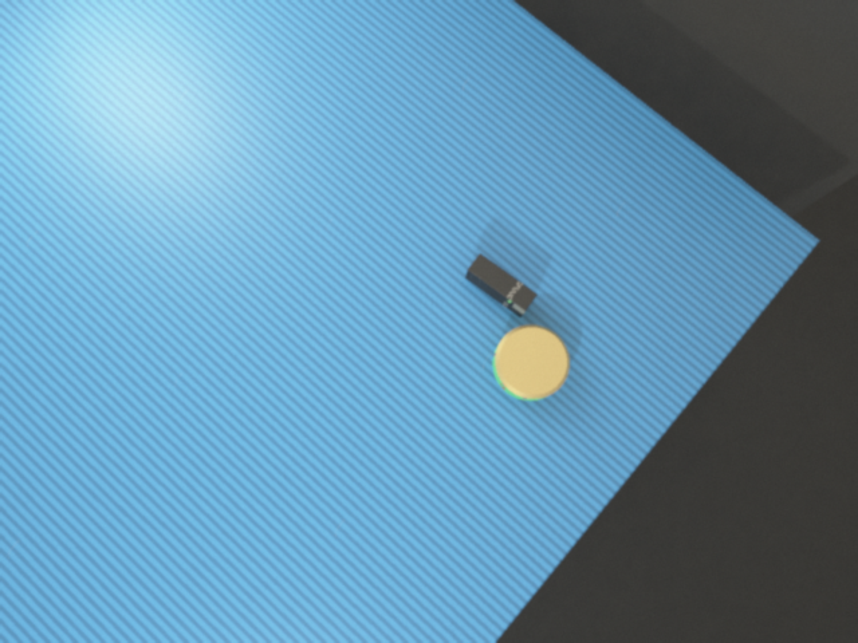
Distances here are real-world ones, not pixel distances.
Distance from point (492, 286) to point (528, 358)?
about 92 millimetres

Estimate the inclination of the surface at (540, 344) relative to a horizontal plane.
about 0°

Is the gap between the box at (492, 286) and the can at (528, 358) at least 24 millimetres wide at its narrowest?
no

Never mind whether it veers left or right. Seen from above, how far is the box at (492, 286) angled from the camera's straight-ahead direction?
about 58°

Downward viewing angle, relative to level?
about 78°

